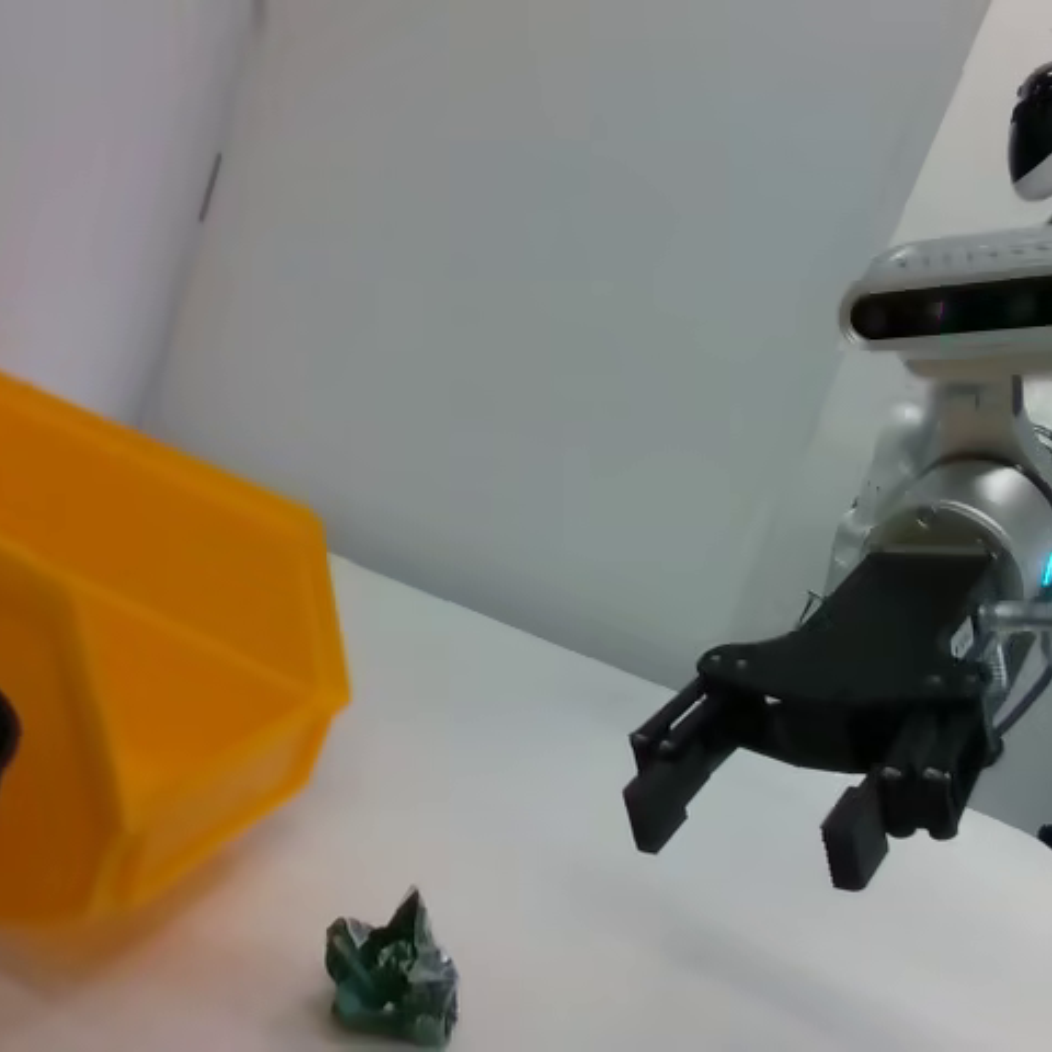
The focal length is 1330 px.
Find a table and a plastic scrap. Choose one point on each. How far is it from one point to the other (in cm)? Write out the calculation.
Table: pixel (544, 831), depth ≈ 58.0 cm
Plastic scrap: pixel (393, 980), depth ≈ 40.7 cm
Gap across the image ≈ 4.2 cm
Depth gap = 58.0 − 40.7 = 17.3 cm
Straight-line distance = √(gap across the image² + depth gap²) = √(4.2² + 17.3²) = 17.8 cm
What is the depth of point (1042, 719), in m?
2.058
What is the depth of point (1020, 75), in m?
2.518
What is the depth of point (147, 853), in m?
0.383
